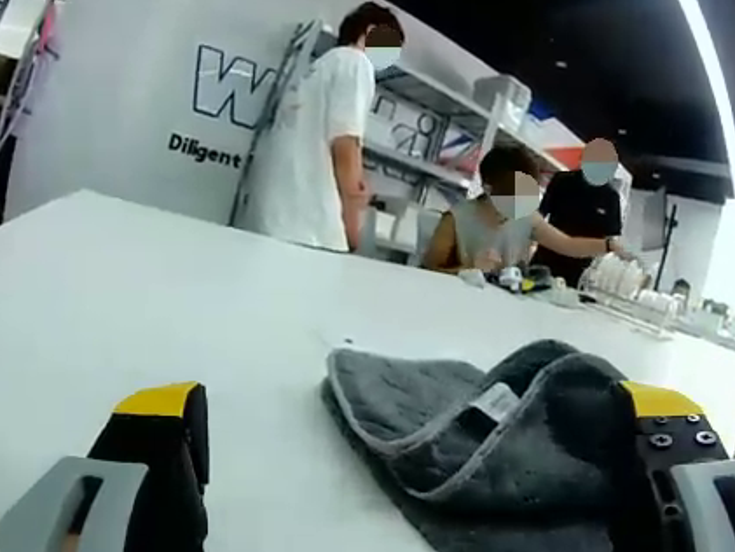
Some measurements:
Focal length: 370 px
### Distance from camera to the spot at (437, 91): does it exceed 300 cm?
Nope

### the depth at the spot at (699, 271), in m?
Around 3.927 m

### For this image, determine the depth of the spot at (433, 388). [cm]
Around 30.6 cm

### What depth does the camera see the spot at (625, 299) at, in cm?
Around 119.9 cm

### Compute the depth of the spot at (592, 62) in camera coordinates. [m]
Around 2.436 m

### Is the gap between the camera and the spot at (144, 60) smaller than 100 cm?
Nope

